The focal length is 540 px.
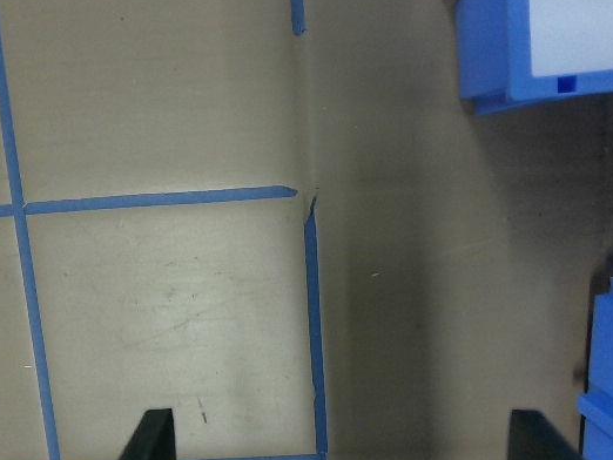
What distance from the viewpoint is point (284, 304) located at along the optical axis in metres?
0.464

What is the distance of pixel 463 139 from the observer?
447 mm

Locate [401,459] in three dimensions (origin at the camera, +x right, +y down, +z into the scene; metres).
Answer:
(0.085, 0.206, 0.484)

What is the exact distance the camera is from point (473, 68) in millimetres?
404

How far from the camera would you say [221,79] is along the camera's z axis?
439mm

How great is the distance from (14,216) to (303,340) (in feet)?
0.879

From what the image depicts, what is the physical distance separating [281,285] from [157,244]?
110 millimetres

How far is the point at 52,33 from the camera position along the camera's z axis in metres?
0.433

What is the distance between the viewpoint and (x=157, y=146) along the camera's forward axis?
0.446 meters

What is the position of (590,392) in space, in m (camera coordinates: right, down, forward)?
(0.234, 0.134, 0.453)

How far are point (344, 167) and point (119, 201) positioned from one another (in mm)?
190

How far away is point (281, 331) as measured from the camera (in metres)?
0.467

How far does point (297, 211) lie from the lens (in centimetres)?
45.4

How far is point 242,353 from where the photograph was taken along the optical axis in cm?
47.0

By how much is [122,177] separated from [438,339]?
301mm

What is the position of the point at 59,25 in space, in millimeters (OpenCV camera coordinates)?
(-198, -164, 432)

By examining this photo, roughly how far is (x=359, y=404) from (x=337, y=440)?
0.040 m

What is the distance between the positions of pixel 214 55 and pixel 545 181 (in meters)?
0.287
